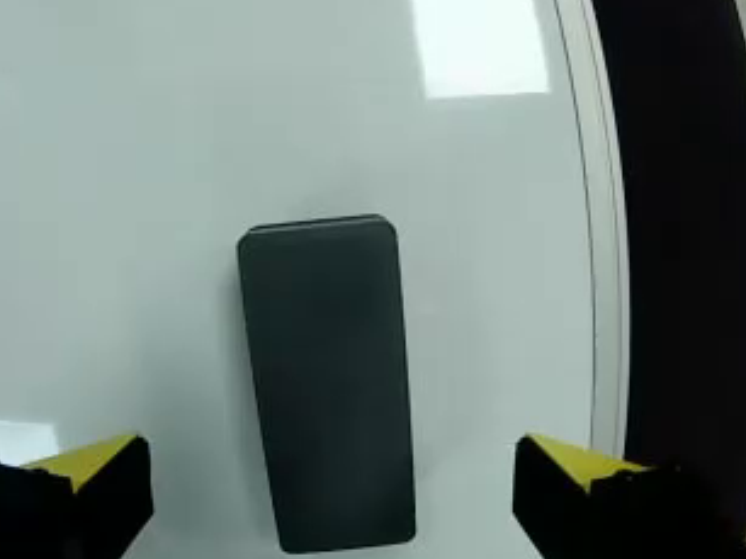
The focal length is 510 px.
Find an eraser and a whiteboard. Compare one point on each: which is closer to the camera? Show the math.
Eraser: at (329, 382), depth ≈ 14.9 cm
Whiteboard: at (198, 42), depth ≈ 18.1 cm
Compare the depths: 14.9 < 18.1
Closer: eraser
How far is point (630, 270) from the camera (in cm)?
18.1
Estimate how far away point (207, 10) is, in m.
0.18
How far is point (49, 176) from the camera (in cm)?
18.7
